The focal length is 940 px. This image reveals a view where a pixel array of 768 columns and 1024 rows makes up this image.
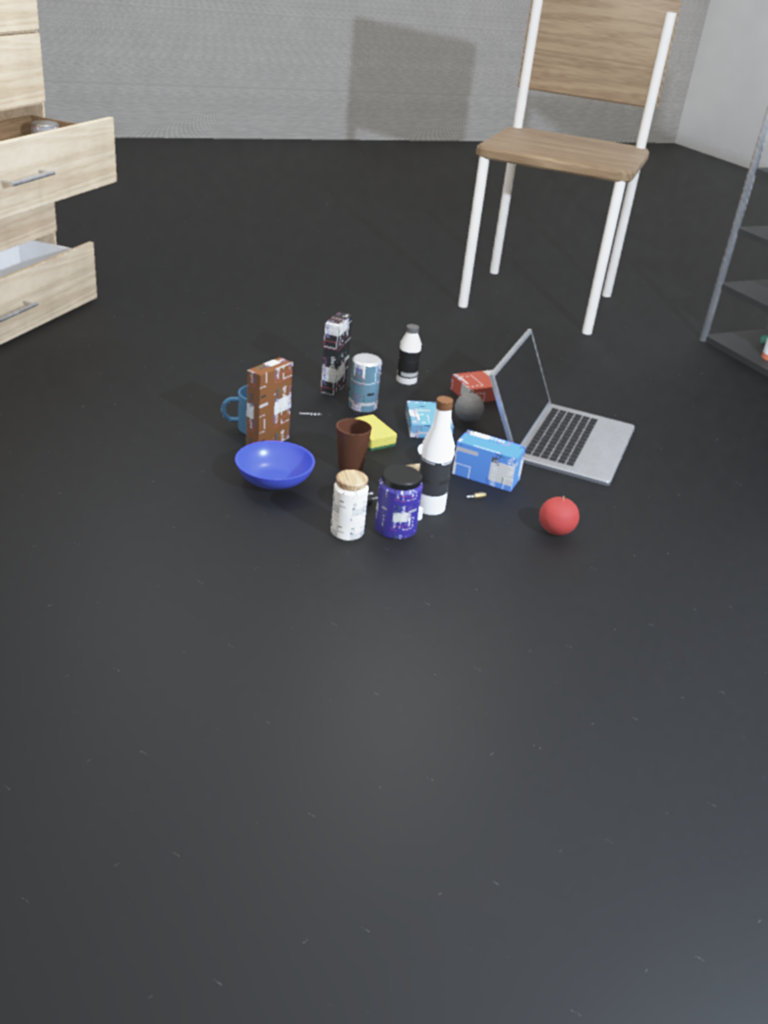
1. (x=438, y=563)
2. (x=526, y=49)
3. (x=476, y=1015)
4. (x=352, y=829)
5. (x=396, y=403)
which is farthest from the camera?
(x=526, y=49)

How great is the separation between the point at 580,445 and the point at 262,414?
71.3 cm

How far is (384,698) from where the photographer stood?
1.377 meters

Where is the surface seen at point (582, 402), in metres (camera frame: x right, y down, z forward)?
(0.492, -0.271, 2.331)

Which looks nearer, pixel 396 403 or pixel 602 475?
pixel 602 475

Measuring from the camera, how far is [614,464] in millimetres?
2043

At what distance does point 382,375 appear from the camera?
2352 mm

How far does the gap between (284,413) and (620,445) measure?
0.759 metres

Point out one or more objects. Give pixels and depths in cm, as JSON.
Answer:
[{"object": "box", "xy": [268, 401], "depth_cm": 191.8}, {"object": "jar", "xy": [398, 501], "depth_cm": 168.4}]

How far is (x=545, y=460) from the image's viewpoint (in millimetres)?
2028

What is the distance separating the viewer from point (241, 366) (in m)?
2.316

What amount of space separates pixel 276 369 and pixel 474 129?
368.3 cm

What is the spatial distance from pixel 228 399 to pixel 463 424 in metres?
0.540

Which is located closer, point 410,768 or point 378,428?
point 410,768

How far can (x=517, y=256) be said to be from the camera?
333.6cm

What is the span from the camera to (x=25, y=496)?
1.736 meters

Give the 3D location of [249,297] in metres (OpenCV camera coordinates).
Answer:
(-0.390, -0.622, 2.728)

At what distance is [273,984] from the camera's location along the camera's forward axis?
0.995 meters
